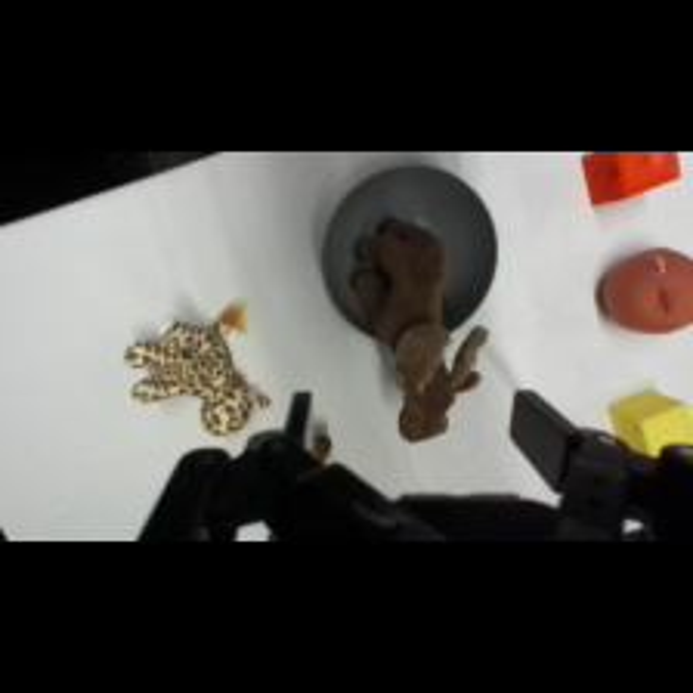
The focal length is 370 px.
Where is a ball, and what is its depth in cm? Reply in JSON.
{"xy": [651, 289], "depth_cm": 39.0}
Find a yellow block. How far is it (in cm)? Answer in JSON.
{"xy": [651, 422], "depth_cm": 43.4}
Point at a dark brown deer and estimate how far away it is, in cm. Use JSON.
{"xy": [413, 310], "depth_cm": 36.0}
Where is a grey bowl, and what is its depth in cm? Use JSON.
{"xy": [465, 218], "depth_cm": 40.1}
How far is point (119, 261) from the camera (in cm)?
42.4
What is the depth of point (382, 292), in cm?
39.5
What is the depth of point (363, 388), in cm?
46.5
